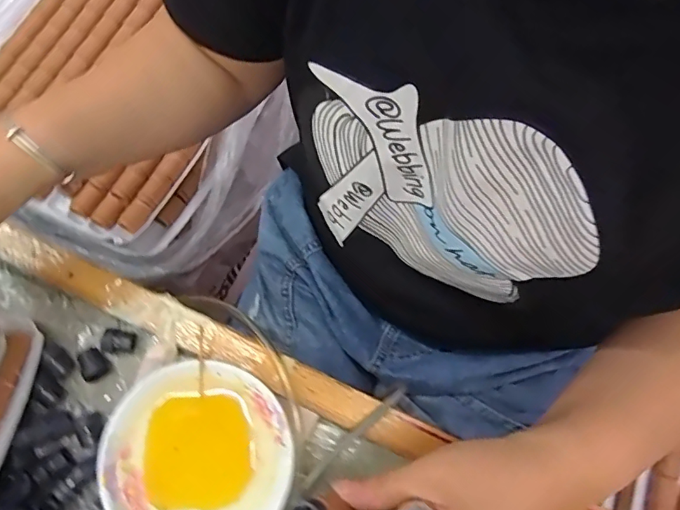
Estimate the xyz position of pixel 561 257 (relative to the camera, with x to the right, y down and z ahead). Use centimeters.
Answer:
(11.1, 0.1, 25.9)

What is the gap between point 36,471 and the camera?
347mm

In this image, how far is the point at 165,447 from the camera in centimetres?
35.3

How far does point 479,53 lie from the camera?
0.680ft

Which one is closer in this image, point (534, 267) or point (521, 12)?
point (521, 12)

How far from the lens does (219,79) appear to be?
1.263 feet

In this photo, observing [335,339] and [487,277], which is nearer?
[487,277]

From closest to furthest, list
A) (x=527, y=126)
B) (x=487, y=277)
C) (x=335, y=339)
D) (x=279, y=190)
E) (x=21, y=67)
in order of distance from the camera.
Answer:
(x=527, y=126), (x=487, y=277), (x=335, y=339), (x=279, y=190), (x=21, y=67)

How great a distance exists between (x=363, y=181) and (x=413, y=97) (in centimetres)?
6.6

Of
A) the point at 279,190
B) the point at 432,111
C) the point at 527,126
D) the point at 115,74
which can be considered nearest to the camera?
the point at 527,126

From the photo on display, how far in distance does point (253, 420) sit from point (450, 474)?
155 millimetres

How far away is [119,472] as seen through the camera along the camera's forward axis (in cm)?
34.9

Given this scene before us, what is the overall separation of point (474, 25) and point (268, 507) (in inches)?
12.43

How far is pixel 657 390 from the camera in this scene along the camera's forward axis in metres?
0.301

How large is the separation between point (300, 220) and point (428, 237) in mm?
203

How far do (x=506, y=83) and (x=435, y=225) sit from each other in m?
0.104

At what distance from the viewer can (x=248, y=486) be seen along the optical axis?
1.152 ft

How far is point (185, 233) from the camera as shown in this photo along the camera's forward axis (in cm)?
57.5

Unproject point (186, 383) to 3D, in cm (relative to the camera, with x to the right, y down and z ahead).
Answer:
(-11.5, 9.6, 36.5)

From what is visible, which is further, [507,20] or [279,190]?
[279,190]

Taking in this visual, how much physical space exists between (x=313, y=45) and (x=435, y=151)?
81 mm

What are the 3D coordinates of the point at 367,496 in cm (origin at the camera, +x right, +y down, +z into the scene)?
(1.4, 12.9, 26.9)

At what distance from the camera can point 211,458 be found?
0.357 m
